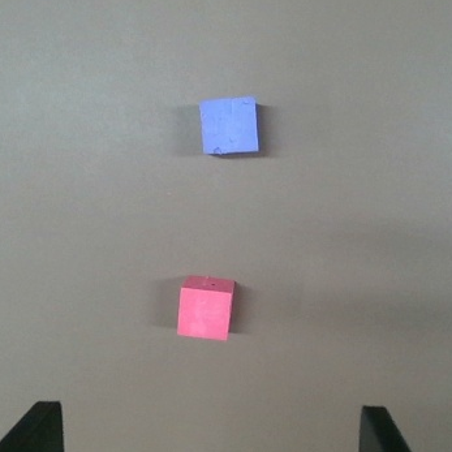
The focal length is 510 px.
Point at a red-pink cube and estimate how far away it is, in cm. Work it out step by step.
Pixel: (206, 297)
Edge pixels: (201, 338), (208, 278)
Apparent size = √((208 − 201)² + (338 − 278)²) = 60 px
Actual size ≈ 7.2 cm
Depth = focal length × actual size / apparent size = 510 × 7.2 / 60 = 61.2 cm
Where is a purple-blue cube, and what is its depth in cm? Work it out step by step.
Pixel: (229, 117)
Edge pixels: (227, 97), (231, 152)
Apparent size = √((231 − 227)² + (152 − 97)²) = 55 px
Actual size ≈ 5.9 cm
Depth = focal length × actual size / apparent size = 510 × 5.9 / 55 = 54.7 cm
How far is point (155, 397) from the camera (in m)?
0.674
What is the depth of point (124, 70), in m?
0.605
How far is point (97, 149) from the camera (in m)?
0.622
